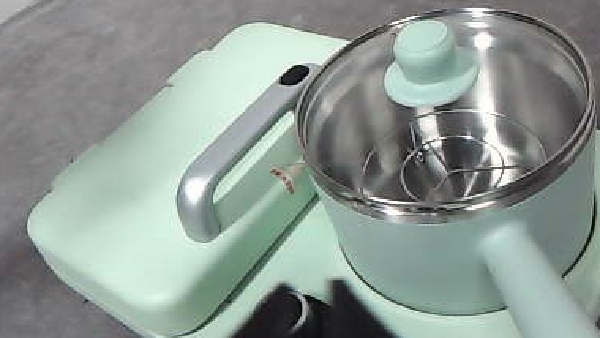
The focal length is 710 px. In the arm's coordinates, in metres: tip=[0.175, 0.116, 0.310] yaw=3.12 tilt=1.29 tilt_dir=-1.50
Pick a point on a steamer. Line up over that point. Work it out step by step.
Steamer: at (446, 209)
Going straight down, the gripper lands: below the image
Offset right in the image: about 0.022 m
Offset up in the image: about 0.161 m
Image right, in the arm's axes = (cos(yaw), sin(yaw)) = (cos(3.12), sin(3.12)) = (-1.000, 0.022)
Image up, in the arm's axes = (-sin(yaw), cos(yaw)) = (-0.022, -1.000)
Move = offset right * image right + offset up * image up = 0.022 * (-1.000, 0.022) + 0.161 * (-0.022, -1.000) = (-0.026, -0.161) m
Goal = tip + move = (0.175, 0.116) + (-0.026, -0.161) = (0.149, -0.045) m
Length of the move = sqrt((-0.026)^2 + (-0.161)^2) = 0.163 m
Lined up before moving (within 0.02 m)? 0.163 >= 0.02, so no
